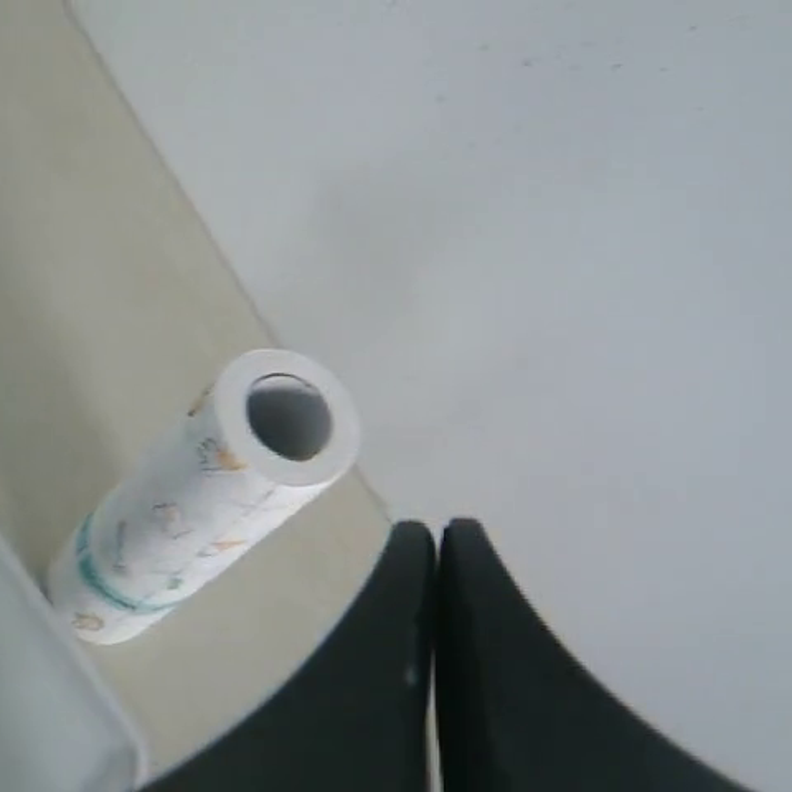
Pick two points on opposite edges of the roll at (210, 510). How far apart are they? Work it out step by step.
Physical size ≈ 7.6 cm
Edge pixels: (150, 450), (249, 549)
Apparent size = √((249 - 150)² + (549 - 450)²) = 140 px
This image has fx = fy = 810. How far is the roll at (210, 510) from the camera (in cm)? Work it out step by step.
Depth = focal length × physical size / apparent size = 810 × 7.6 / 140 = 44.0 cm
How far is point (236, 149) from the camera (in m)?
0.718
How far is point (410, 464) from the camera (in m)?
0.706
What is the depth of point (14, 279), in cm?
63.4
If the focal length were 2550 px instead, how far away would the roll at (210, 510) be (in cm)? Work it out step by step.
Depth = focal length × physical size / apparent size = 2550 × 7.6 / 140 = 138.4 cm
